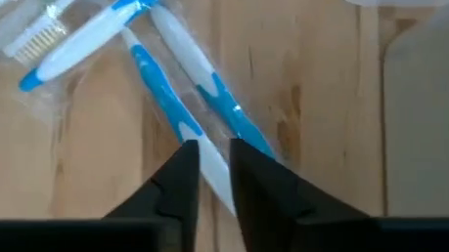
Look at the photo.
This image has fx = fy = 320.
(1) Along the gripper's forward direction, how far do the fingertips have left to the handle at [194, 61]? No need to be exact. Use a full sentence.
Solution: The along-axis distance from the fingertips to the handle at [194, 61] works out to 7 centimetres.
